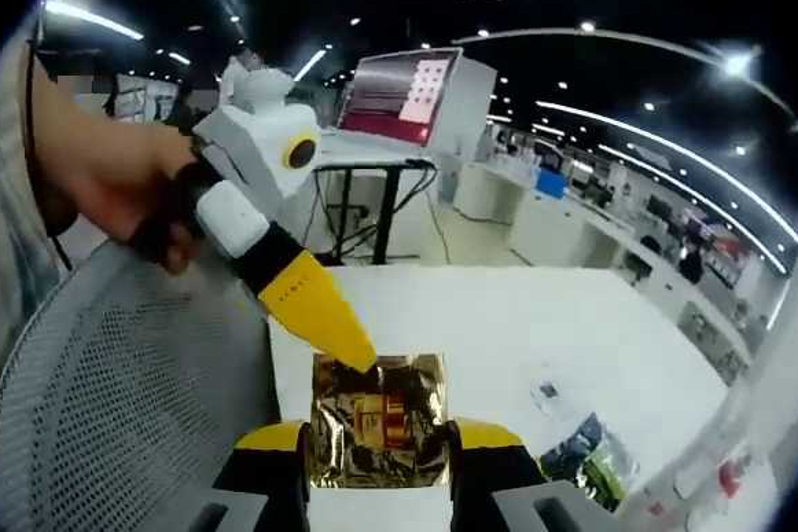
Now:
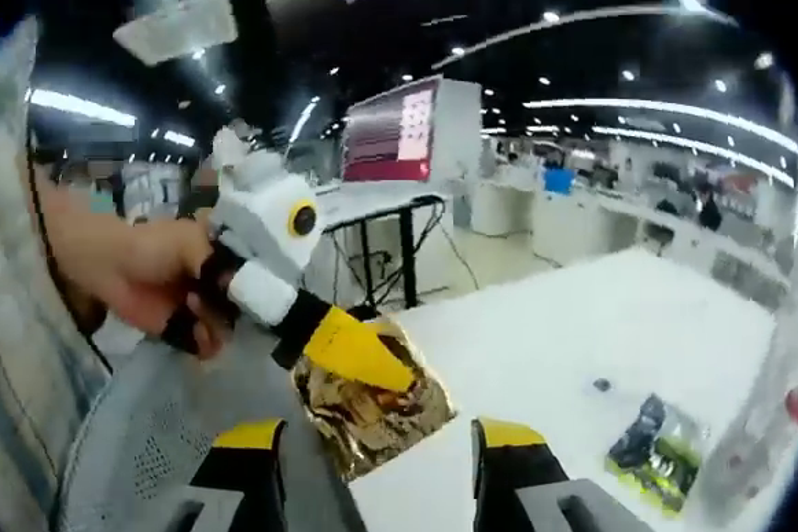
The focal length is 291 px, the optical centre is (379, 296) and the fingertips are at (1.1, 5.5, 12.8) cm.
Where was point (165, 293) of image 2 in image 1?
[136, 198]
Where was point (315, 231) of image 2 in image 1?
[307, 167]
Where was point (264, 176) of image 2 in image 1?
[271, 99]
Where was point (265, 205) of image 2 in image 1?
[265, 130]
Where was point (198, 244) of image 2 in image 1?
[179, 149]
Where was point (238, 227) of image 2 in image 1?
[229, 147]
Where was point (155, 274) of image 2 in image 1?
[129, 176]
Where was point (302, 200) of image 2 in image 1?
[306, 132]
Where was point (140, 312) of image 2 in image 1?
[108, 215]
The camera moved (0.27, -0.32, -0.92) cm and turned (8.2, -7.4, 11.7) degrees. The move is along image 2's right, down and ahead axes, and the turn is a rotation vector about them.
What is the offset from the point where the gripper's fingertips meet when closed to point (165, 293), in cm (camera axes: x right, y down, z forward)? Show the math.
Match in image 1: (136, 198)
Lens distortion: too large to triangulate
Depth: about 16.3 cm
Right of the camera: about -14.9 cm
Down from the camera: about -0.2 cm
Offset = (right, down, depth) - fingertips = (-14.9, -0.2, 16.3) - (1.1, 5.5, 12.8) = (-16.0, -5.7, 3.5) cm
If I closed now, would that point be between the fingertips? no
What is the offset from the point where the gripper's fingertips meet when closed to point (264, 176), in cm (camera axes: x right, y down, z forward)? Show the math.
Match in image 1: (271, 99)
Lens distortion: too large to triangulate
Depth: about 17.9 cm
Right of the camera: about -8.0 cm
Down from the camera: about -8.3 cm
Offset = (right, down, depth) - fingertips = (-8.0, -8.3, 17.9) - (1.1, 5.5, 12.8) = (-9.1, -13.8, 5.1) cm
If I closed now, would that point be between the fingertips? no
